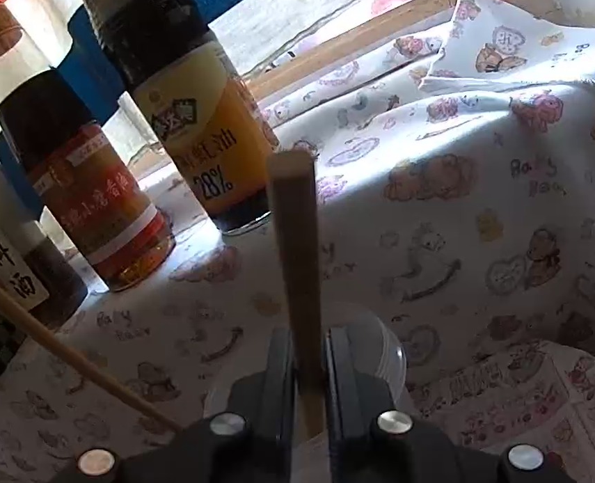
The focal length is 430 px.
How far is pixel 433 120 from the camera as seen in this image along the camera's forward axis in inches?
9.18

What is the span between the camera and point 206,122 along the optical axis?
8.28 inches

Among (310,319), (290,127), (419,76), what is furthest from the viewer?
(290,127)

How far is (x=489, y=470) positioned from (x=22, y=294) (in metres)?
0.330

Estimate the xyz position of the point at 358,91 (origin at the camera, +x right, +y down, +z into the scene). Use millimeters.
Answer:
(44, -109, 295)

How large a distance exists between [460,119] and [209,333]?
19.1 centimetres

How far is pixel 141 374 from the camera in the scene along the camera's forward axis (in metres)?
0.272

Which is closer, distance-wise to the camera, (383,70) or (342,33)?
(383,70)

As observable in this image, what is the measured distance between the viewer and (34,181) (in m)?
0.244

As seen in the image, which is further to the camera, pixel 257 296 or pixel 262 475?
pixel 257 296

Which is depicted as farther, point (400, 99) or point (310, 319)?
point (400, 99)

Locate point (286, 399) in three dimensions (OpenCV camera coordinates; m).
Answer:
(-0.003, 0.034, 0.089)

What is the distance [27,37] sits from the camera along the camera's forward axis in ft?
0.731

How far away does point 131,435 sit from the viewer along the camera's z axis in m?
0.304

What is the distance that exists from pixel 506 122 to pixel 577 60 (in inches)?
3.02

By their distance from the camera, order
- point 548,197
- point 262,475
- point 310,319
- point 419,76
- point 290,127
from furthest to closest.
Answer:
point 290,127
point 419,76
point 548,197
point 310,319
point 262,475

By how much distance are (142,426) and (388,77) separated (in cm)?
32.6

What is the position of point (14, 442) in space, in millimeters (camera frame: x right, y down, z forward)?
(-289, 206, 328)

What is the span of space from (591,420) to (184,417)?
0.266 m

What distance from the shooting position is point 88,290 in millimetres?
313

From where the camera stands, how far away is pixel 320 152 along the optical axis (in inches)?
11.39

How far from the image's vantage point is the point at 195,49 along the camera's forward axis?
200 millimetres

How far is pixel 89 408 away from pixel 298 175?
0.319 m
